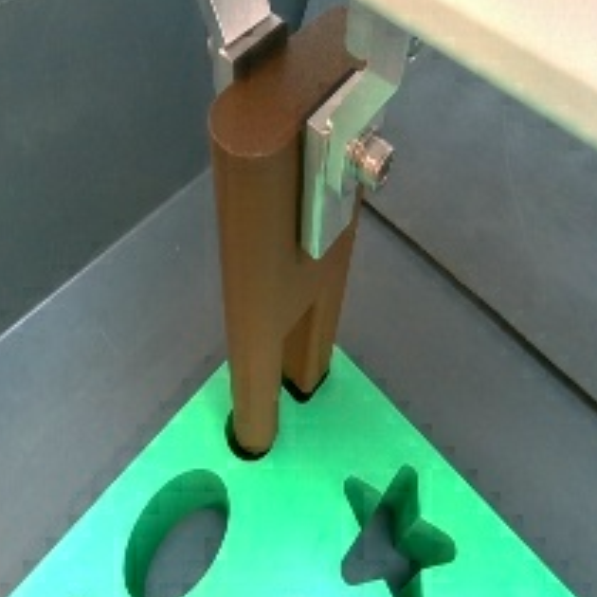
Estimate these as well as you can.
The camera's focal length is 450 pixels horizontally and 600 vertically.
### Is the surface at (410,7) nearer to the camera than the surface at (476,595), or the other way round?
the surface at (410,7)

### Is the surface at (493,595) nearer to the camera than the surface at (370,166), or the other way round?
the surface at (370,166)

### Is the surface at (345,152) nearer to the camera than the surface at (461,569), or the other way round?
the surface at (345,152)

### does the surface at (1,280) sit further than 20 centimetres away from the lens
Write 1 for yes and 0 for no.
1

### What's the as-the-crow-flies distance from the surface at (370,166) to the surface at (345,152)?
0.7 centimetres

